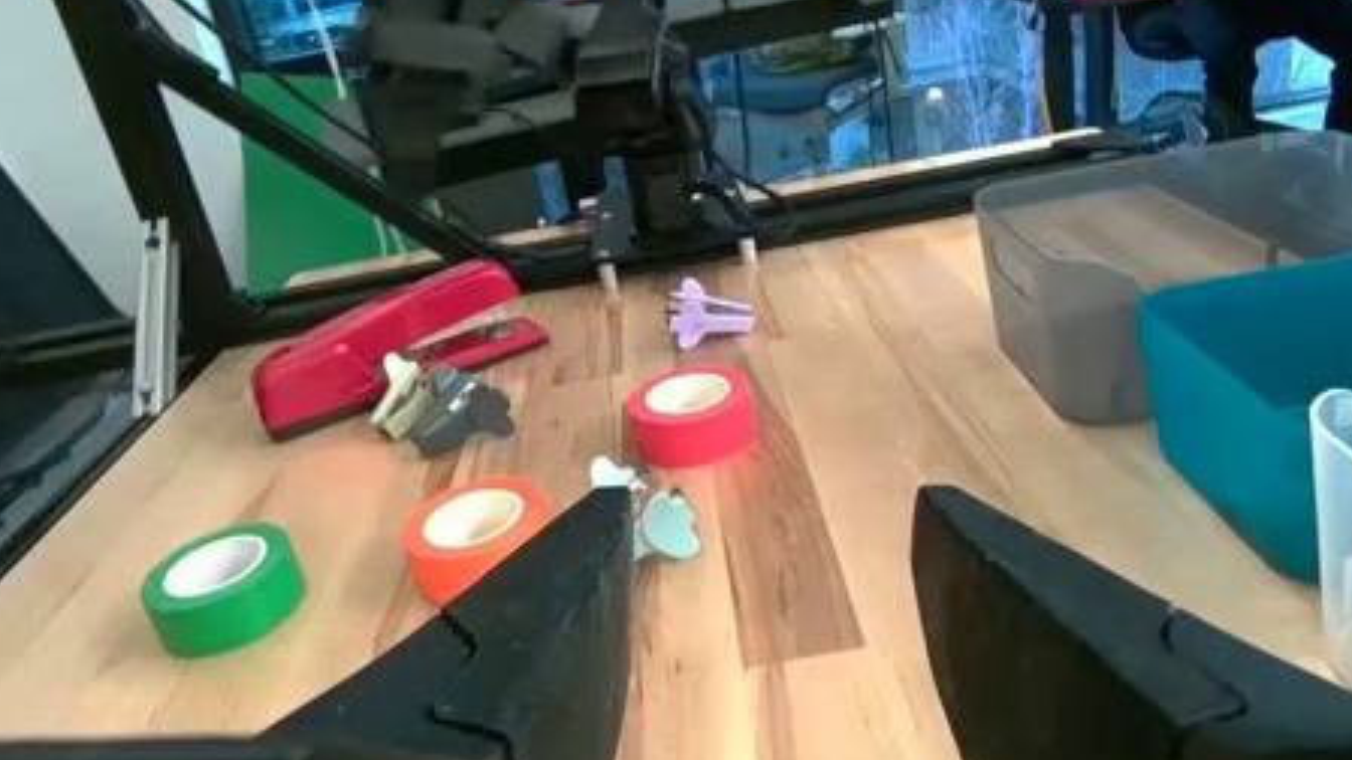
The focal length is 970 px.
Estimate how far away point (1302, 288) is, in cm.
40.3
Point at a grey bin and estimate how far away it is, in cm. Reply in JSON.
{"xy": [1121, 230], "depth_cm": 53.8}
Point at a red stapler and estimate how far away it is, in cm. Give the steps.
Pixel: (318, 375)
Edges: (255, 395), (499, 305)
Apparent size = √((499 - 255)² + (395 - 305)²) = 260 px
Physical size ≈ 16.4 cm
Distance = focal length · physical size / apparent size = 970 · 16.4 / 260 = 61.2 cm
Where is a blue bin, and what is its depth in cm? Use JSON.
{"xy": [1256, 339], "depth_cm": 41.0}
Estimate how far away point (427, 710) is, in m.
0.060
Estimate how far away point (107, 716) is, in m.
0.373
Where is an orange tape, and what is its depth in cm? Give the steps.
Pixel: (484, 517)
Edges: (410, 572), (529, 480)
Apparent size = √((529 - 410)² + (572 - 480)²) = 150 px
Physical size ≈ 6.5 cm
Distance = focal length · physical size / apparent size = 970 · 6.5 / 150 = 42.0 cm
